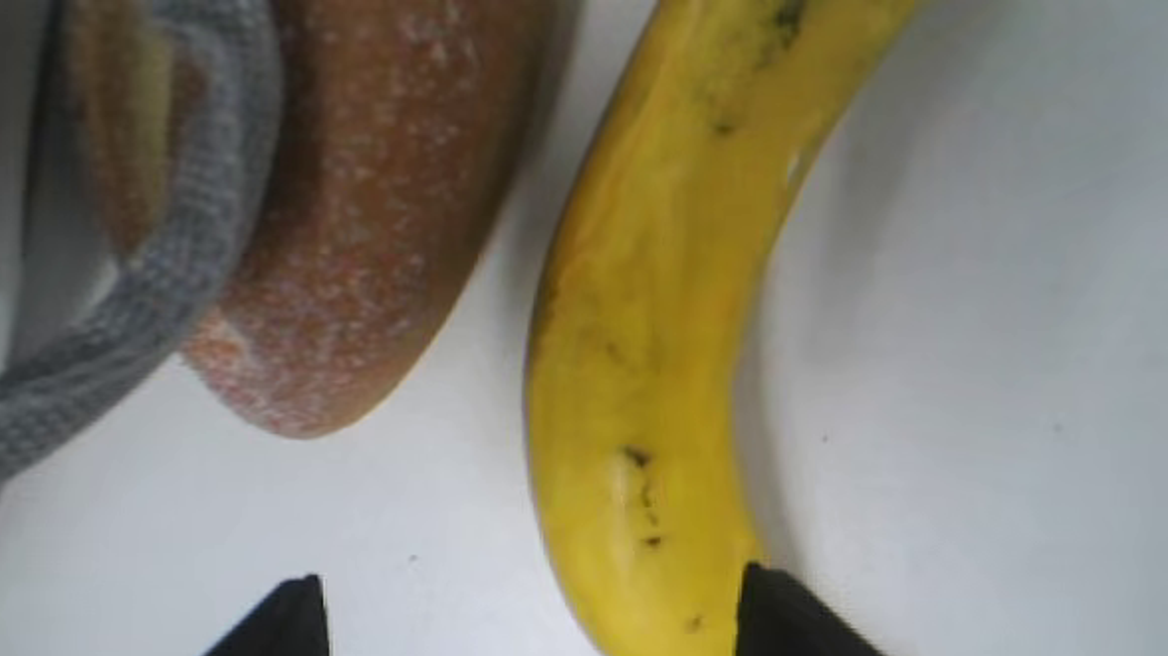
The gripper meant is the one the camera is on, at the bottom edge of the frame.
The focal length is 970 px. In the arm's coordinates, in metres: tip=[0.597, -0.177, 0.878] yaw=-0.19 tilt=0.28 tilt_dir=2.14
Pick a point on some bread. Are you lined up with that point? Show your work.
Bread: pixel (393, 197)
Going straight down, the gripper lands at: (579, 519)
Error right in the picture ≈ -0.027 m
Error up in the picture ≈ 0.054 m
Picture right, in the arm's axes = (cos(yaw), sin(yaw)) = (cos(-0.19), sin(-0.19)) = (0.982, -0.189)
Picture up, in the arm's axes = (-sin(yaw), cos(yaw)) = (0.189, 0.982)
Move = error right · picture right + error up · picture up = -0.027 · (0.982, -0.189) + 0.054 · (0.189, 0.982) = (-0.016, 0.058) m
Target = tip + move = (0.597, -0.177) + (-0.016, 0.058) = (0.581, -0.119) m
Distance to move = √((-0.016)² + 0.058²) = 0.060 m
Lined up (within 0.02 m)? 0.060 ≥ 0.02, so no
